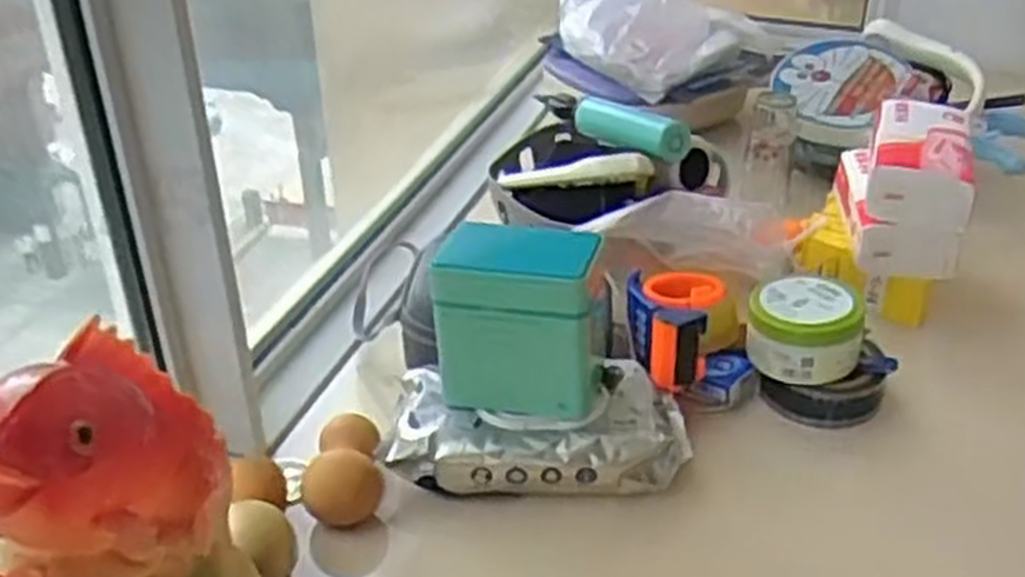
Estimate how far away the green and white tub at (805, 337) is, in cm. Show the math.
Opposite edges: (746, 331), (866, 331)
True size ≈ 10.0 cm
Size in the image = 866 - 746 = 120 px
Focal length ≈ 1030 px
Depth = focal length * true size / size in the image = 1030 * 10.0 / 120 = 85.8 cm
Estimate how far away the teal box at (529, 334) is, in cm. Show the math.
Opposite edges: (518, 226), (518, 418)
True size ≈ 14.5 cm
Size in the image = 418 - 226 = 192 px
Depth = focal length * true size / size in the image = 1030 * 14.5 / 192 = 77.8 cm
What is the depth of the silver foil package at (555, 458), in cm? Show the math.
Opposite edges: (391, 430), (686, 428)
True size ≈ 22.7 cm
Size in the image = sqrt((686 - 391)^2 + (430 - 428)^2) = 295 px
Depth = focal length * true size / size in the image = 1030 * 22.7 / 295 = 79.3 cm
